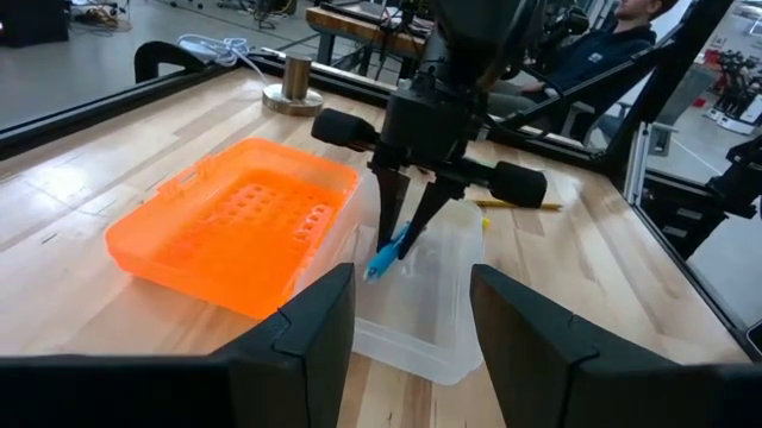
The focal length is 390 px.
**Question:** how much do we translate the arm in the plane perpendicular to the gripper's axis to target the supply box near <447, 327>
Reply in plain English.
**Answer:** Adjust 4.0 cm right and 13.3 cm down.

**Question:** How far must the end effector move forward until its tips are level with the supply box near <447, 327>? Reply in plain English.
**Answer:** 16.4 cm ahead.

